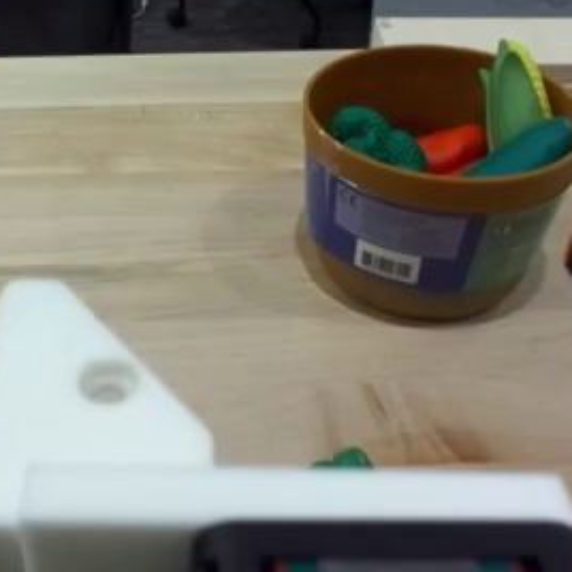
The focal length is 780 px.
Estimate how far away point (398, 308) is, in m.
0.40
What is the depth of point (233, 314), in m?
0.41
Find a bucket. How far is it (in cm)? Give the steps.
Pixel: (438, 199)
Edge pixels: (306, 177), (566, 189)
Apparent span = √((566 − 306)² + (189 − 177)²) = 260 px
Real span ≈ 12.0 cm
Distance from the camera = focal length × real span ÷ apparent span = 780 × 12.0 ÷ 260 = 36.0 cm
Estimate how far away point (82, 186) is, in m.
0.51
